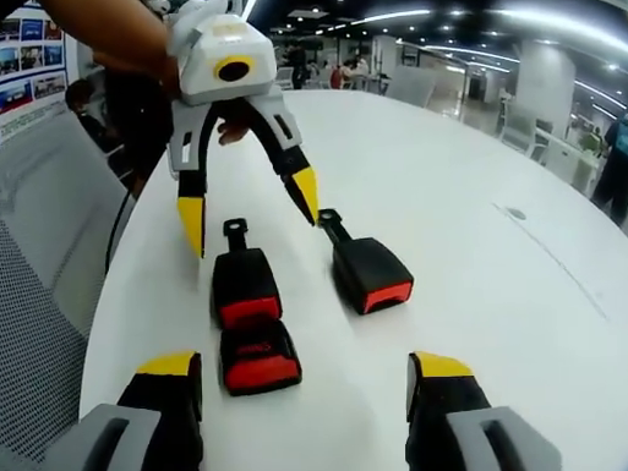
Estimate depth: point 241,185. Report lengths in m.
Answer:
0.388m
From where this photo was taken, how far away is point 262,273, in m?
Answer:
0.199m
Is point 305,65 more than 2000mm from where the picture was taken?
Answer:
yes
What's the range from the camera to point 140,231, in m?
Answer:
0.286m
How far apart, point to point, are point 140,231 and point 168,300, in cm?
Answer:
14.2cm
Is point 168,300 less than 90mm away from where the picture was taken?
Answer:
no
